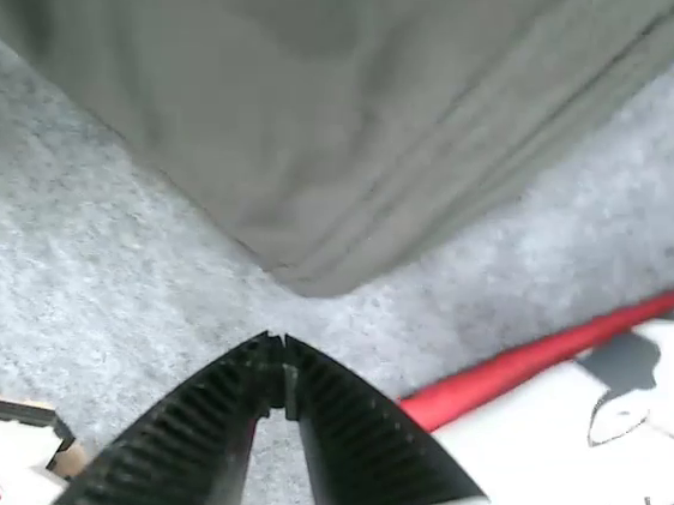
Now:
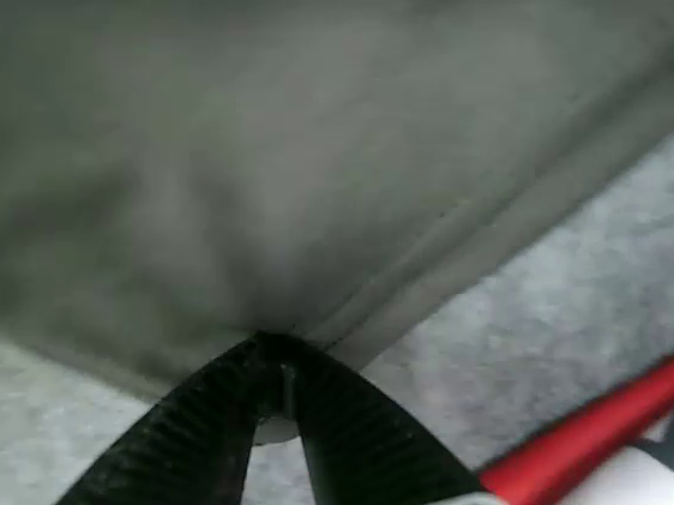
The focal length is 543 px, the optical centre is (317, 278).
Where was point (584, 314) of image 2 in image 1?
[553, 272]
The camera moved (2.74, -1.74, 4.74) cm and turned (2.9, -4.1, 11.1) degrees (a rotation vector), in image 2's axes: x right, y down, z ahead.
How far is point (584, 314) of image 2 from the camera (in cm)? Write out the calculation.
Match in image 1: (553, 272)
Lens distortion: small
With the camera's turn undone = (553, 272) rotated by (-2.9, 4.1, -11.1) degrees = (597, 249)
Disparity in y = 249 - 314 = -65 px
Pixels from centre = 249 - 278 = -29 px
Depth = (focal length · move down - pixels from centre · move ahead) / disparity = (543 · (-1.74) - (-29) · 4.74) / (-65) = (-944.82 - (-137.46)) / (-65) = -807.36 / (-65) = 12.4 cm
